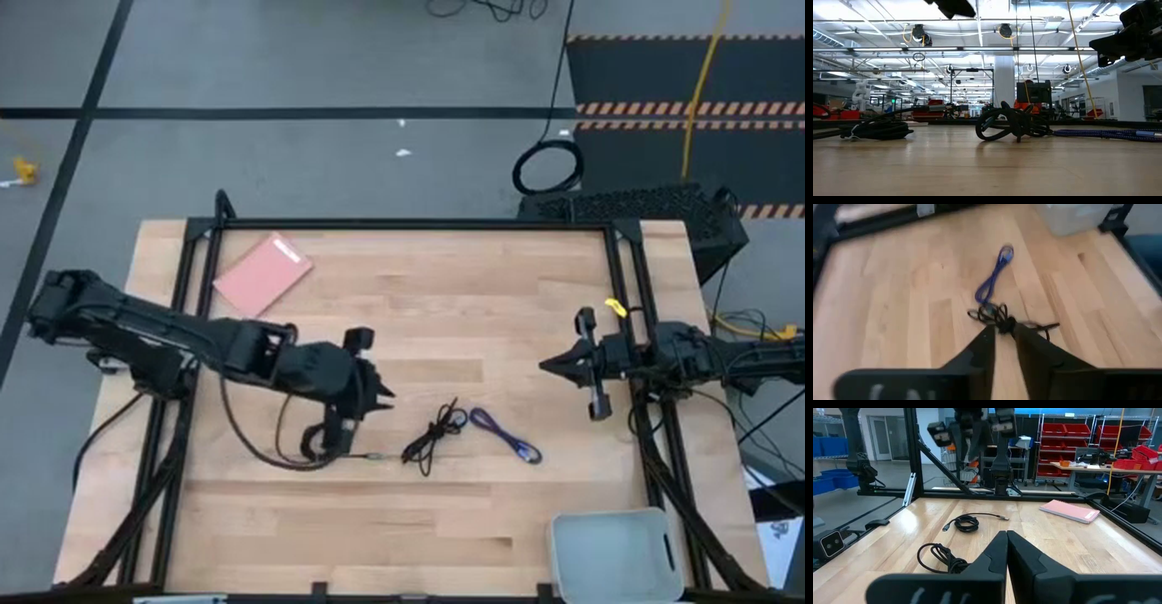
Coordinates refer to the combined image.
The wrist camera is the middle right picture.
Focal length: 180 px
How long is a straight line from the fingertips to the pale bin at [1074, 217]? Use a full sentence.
The distance from the fingertips to the pale bin at [1074, 217] is 359 millimeters.
